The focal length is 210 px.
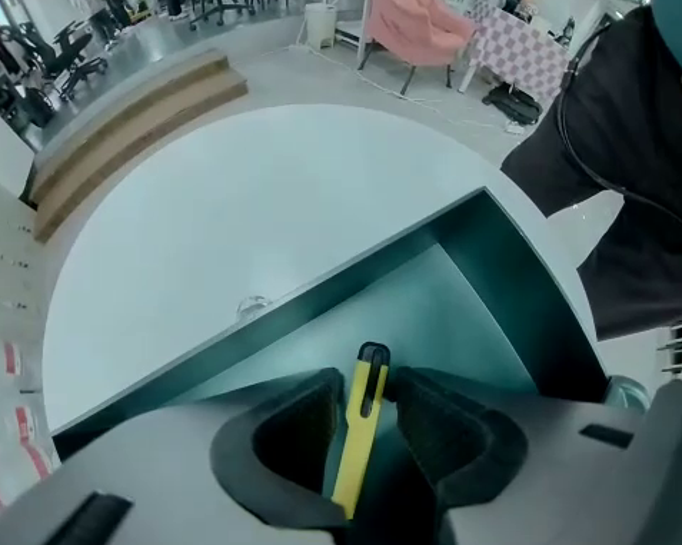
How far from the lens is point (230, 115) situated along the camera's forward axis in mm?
1207

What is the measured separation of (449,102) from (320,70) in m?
1.117

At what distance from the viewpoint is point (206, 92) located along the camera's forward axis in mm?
1150

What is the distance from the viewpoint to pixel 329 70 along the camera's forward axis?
1.411 metres

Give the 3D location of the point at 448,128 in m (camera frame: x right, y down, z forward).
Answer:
(0.744, -1.032, 1.233)

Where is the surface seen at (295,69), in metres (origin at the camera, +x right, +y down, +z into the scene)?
(-0.435, -1.717, 1.404)

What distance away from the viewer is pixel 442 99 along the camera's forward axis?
1346mm

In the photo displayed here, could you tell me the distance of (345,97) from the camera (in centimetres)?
129.2

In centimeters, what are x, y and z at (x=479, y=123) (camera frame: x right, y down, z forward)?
(107.5, -118.3, 127.9)

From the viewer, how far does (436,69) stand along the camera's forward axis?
5.018 feet

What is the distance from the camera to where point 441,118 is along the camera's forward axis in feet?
4.142

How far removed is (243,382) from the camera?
147 millimetres

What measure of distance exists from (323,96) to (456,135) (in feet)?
3.262

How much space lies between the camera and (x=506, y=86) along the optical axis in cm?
125.1
